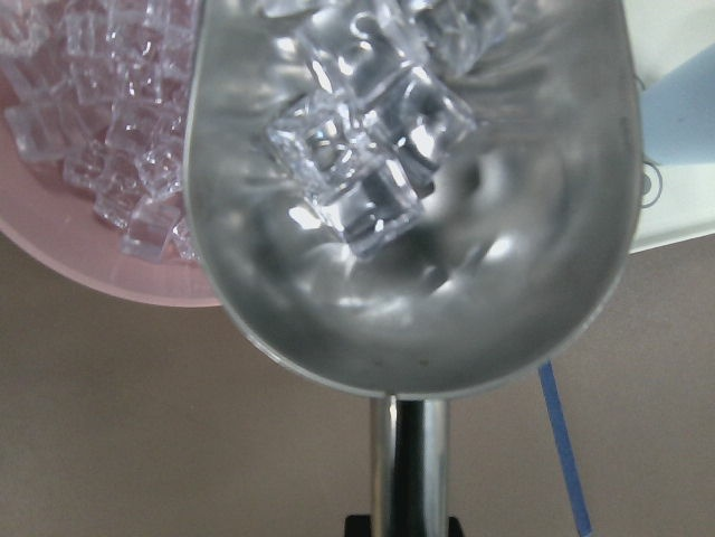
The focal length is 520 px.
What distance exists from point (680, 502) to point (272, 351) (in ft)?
1.242

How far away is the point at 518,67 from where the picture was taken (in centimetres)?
14.1

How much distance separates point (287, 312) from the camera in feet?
0.409

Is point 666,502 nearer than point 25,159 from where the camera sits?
No

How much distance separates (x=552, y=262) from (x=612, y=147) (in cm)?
3.6

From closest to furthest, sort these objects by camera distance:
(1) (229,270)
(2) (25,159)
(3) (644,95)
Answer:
1. (1) (229,270)
2. (2) (25,159)
3. (3) (644,95)

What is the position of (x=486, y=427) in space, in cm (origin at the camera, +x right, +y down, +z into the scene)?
(8.3, 10.5, 33.6)

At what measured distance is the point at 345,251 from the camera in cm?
13.4

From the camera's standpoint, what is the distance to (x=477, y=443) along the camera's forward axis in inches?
13.21

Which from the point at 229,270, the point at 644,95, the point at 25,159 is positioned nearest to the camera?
the point at 229,270

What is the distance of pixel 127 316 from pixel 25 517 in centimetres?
12.6

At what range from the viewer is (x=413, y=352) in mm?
120

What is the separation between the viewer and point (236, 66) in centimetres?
13.8

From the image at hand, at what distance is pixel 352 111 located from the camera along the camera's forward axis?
0.141 meters

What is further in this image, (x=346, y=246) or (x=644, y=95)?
(x=644, y=95)

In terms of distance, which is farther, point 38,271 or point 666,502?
point 666,502

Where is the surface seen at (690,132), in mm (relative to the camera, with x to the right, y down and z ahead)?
(188, -76, 292)

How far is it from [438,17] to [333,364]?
3.74 inches

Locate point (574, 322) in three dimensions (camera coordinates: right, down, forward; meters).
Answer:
(0.051, 0.013, 0.123)

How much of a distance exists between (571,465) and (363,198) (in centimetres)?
29.6

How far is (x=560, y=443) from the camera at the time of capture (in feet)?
1.134

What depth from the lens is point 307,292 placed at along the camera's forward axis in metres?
0.129
